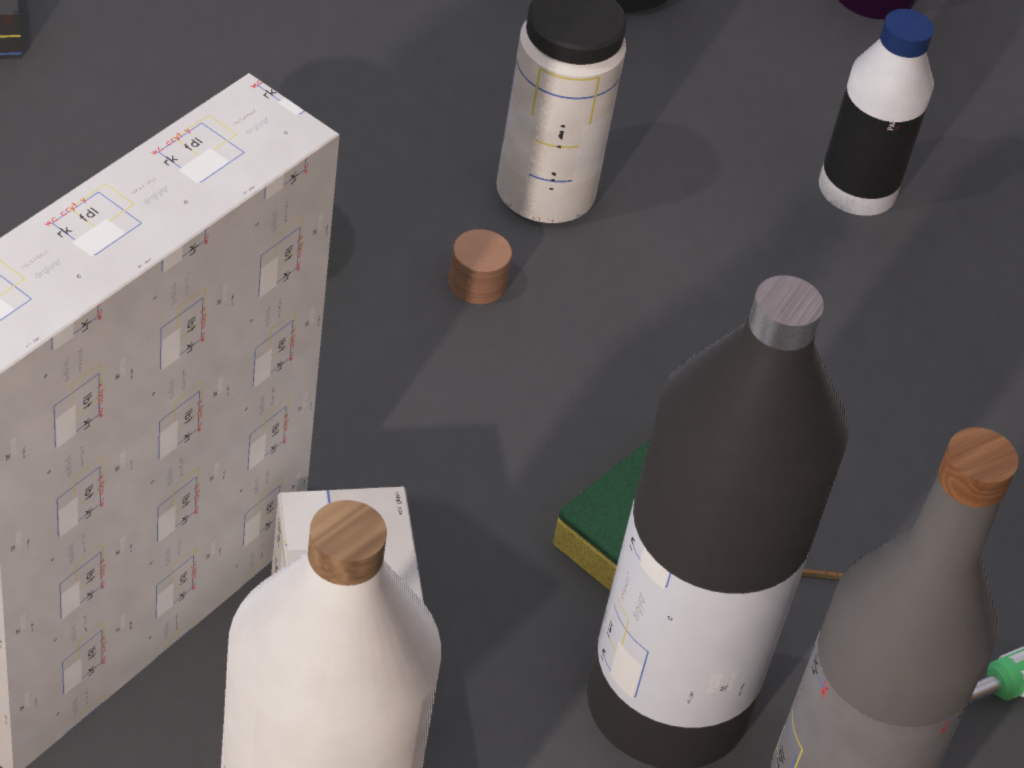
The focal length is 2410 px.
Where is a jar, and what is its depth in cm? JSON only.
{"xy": [561, 107], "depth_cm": 142.5}
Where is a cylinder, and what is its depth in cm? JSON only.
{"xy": [480, 266], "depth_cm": 143.2}
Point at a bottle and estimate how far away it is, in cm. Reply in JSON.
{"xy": [880, 117], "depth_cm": 148.2}
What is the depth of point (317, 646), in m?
0.954
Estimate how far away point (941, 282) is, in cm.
151.3
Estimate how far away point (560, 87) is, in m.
1.414
